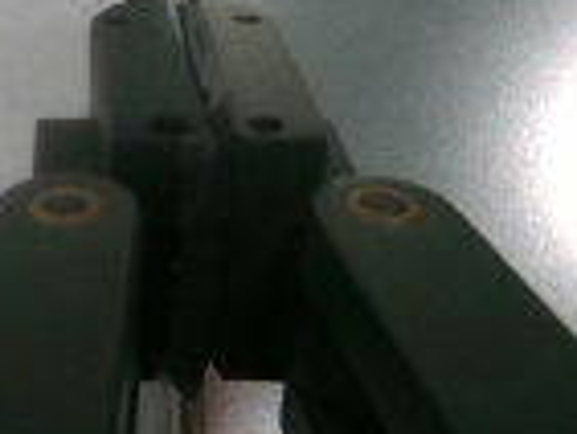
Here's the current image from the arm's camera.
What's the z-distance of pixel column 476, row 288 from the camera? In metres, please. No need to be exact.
0.07 metres

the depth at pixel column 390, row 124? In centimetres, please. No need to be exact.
12 centimetres

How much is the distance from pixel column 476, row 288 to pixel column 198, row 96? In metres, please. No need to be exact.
0.03 metres

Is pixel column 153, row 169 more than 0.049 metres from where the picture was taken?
yep

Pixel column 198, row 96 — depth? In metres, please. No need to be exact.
0.09 metres

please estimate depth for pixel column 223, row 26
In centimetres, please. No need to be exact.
9 centimetres

